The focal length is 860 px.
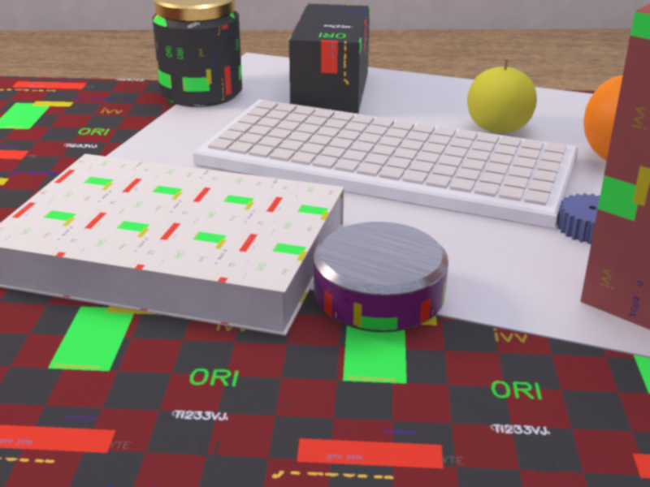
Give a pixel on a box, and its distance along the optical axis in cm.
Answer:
(330, 57), 79.6 cm

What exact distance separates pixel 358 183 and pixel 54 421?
0.312 meters

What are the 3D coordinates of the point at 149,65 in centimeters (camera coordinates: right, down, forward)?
(-58.1, -59.2, 285.6)

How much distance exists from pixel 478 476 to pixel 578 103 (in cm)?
52.9

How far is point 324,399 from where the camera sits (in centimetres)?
47.6

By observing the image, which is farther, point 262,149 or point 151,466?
point 262,149

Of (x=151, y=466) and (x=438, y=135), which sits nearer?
(x=151, y=466)

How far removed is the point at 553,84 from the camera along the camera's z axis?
2.711m

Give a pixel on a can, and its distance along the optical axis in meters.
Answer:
[380, 276], 0.517 meters

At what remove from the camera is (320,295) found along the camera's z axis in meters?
0.538

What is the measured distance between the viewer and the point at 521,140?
0.743m

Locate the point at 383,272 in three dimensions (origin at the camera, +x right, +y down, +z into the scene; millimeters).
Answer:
(36, 17, 521)

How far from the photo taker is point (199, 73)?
0.820 m

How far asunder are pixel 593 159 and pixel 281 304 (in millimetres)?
361

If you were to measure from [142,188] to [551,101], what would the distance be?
0.443 meters

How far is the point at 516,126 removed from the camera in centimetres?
77.0

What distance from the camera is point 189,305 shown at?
0.535 m

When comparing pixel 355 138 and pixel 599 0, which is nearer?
pixel 355 138

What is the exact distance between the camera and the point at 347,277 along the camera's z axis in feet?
1.692
